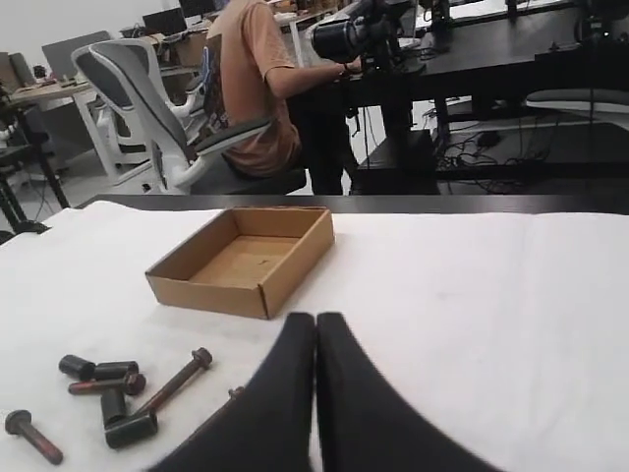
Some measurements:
Estimate the camera's range to the spot at pixel (x=515, y=40). Round it.
=> About 1.4 m.
what depth is the spot at pixel (x=385, y=26) at
Round it.
=> About 1.3 m.
I'm checking: the spot at pixel (x=545, y=218) further than 1 m from the camera? Reply YES or NO.
=> NO.
